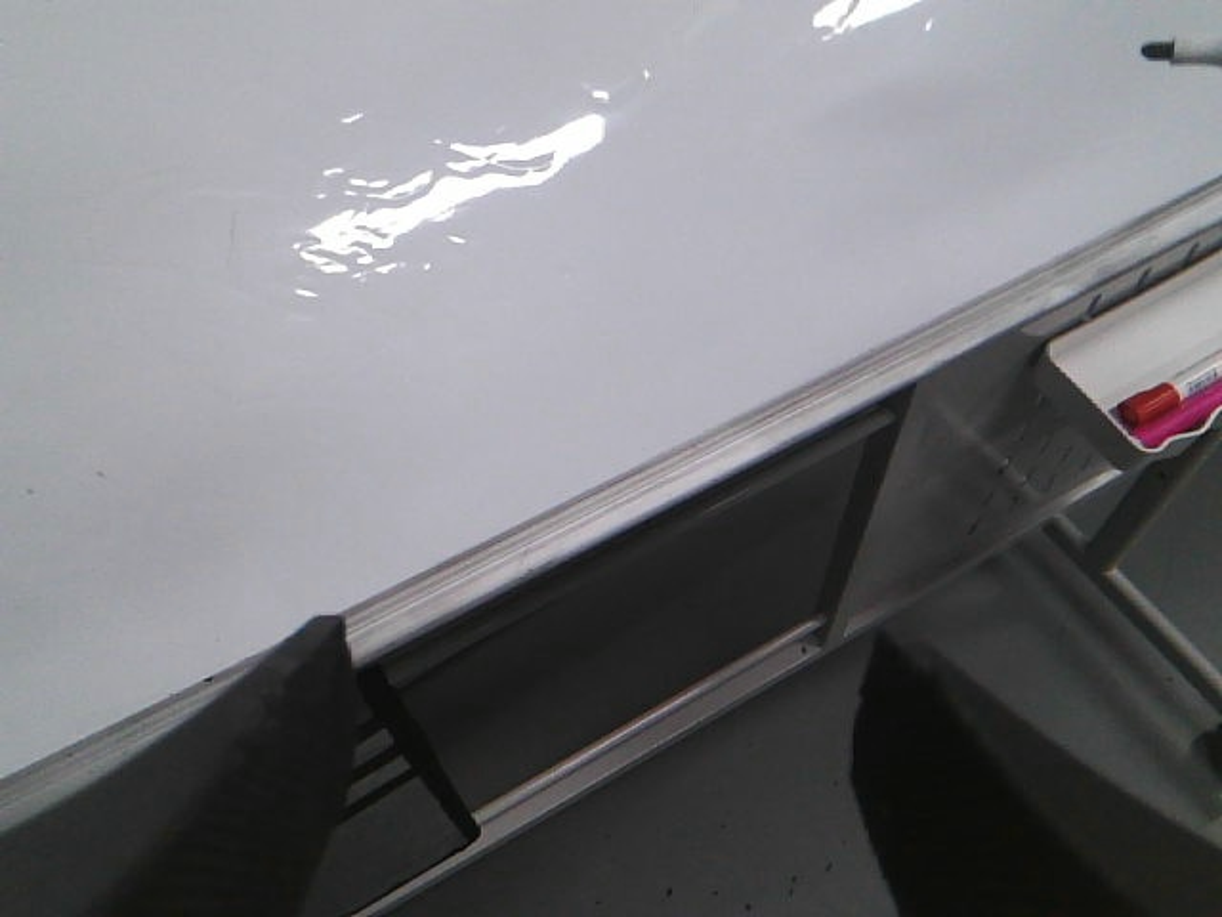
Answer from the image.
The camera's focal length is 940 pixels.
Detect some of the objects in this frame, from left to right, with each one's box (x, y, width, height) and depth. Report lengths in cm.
dark metal rod: [813, 390, 100, 258]; 55.3 cm
white tray: [1037, 256, 185, 214]; 56.0 cm
dark metal rod: [1085, 430, 137, 141]; 98.5 cm
red marker: [1117, 352, 105, 76]; 53.2 cm

